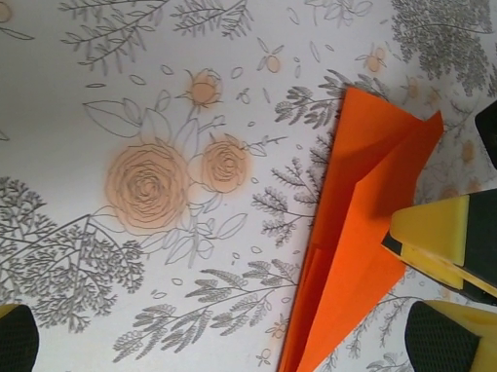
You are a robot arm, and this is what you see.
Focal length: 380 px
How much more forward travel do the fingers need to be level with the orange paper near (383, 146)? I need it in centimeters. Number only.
16.6
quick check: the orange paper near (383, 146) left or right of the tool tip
right
